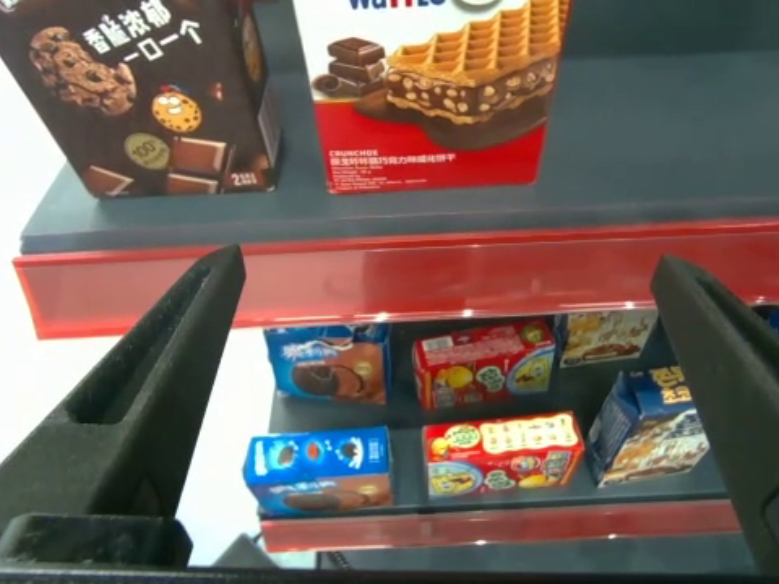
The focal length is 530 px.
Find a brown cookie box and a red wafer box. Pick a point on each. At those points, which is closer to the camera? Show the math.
Brown cookie box: pixel (148, 135), depth ≈ 20.1 cm
Red wafer box: pixel (515, 453), depth ≈ 46.2 cm
Compare the depths: 20.1 < 46.2
Closer: brown cookie box
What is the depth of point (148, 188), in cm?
21.8
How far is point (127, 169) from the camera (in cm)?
21.1
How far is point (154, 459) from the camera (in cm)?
8.2
